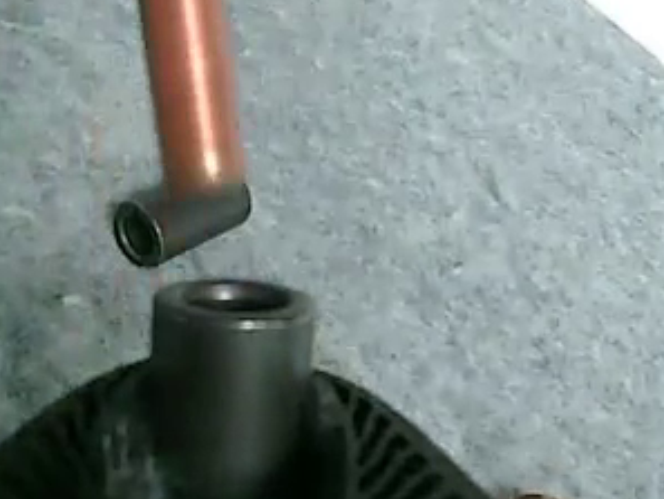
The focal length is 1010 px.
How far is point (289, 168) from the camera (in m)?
0.295
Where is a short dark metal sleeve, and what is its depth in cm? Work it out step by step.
Pixel: (229, 368)
Edge pixels: (153, 448), (298, 453)
Size in the image = √((298 - 153)² + (453 - 448)²) = 145 px
True size ≈ 1.7 cm
Depth = focal length × true size / size in the image = 1010 × 1.7 / 145 = 11.8 cm
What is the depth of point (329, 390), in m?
0.122
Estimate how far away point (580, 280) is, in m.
0.321
